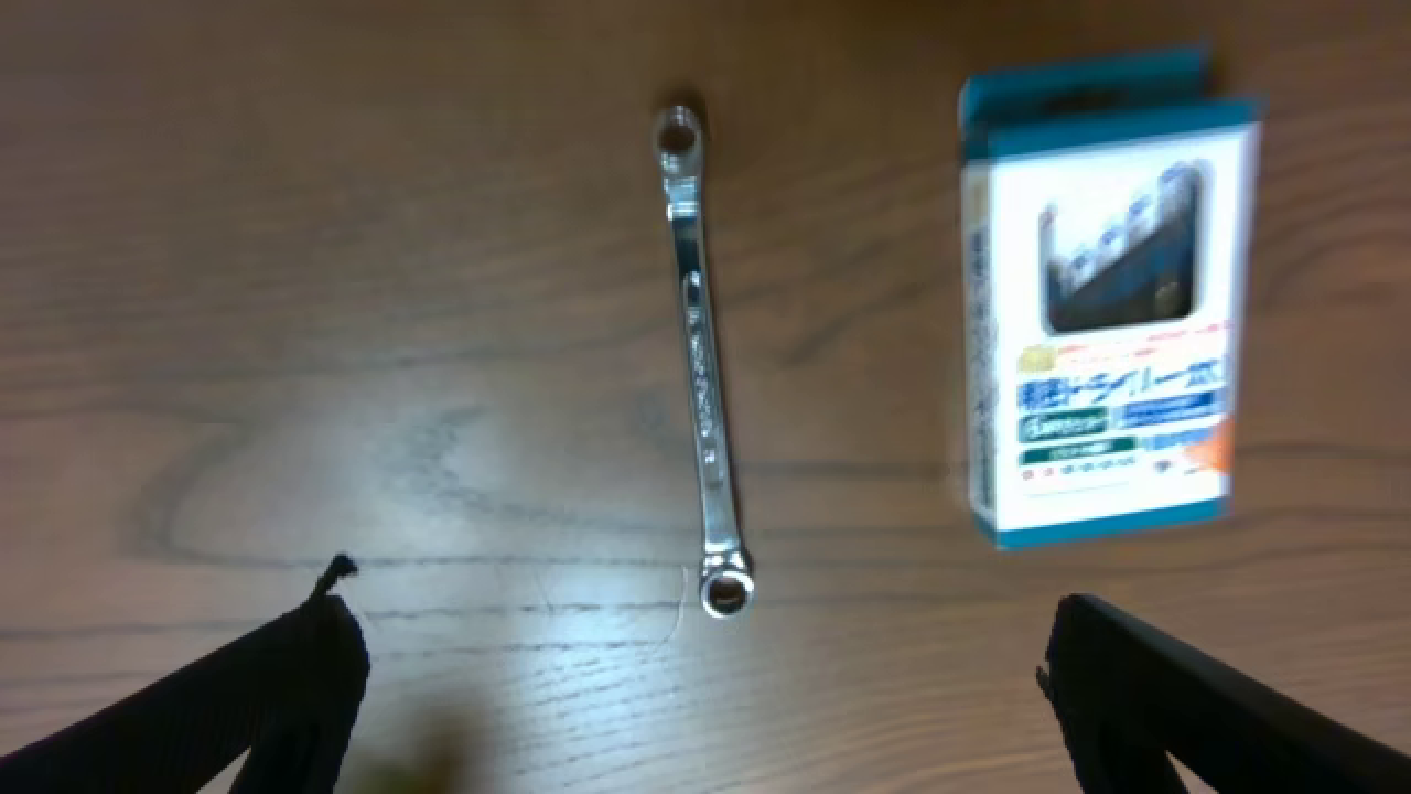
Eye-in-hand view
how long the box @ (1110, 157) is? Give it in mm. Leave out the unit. 148
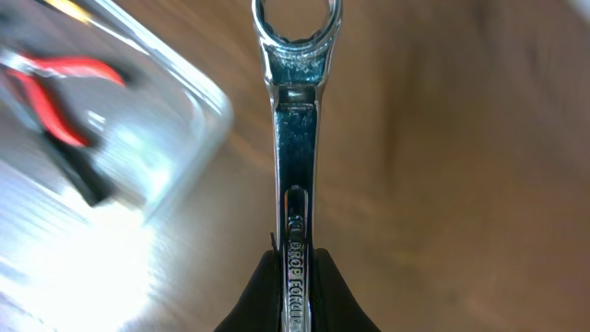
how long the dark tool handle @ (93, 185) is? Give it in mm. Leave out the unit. 75
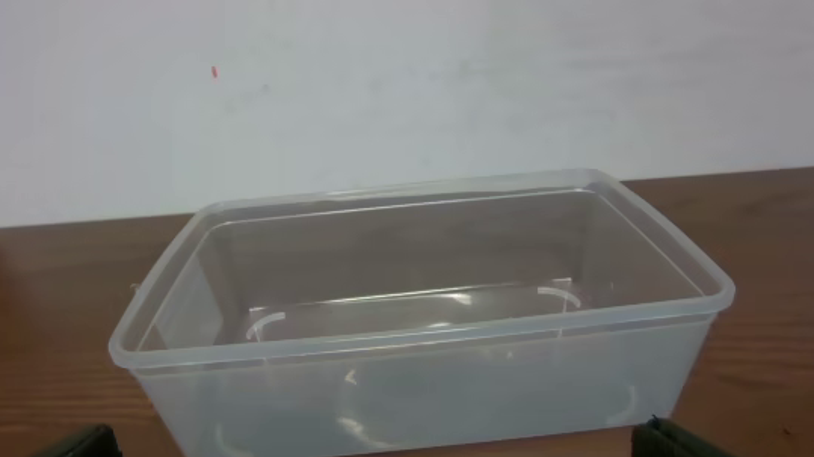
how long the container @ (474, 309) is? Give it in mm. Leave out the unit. 306
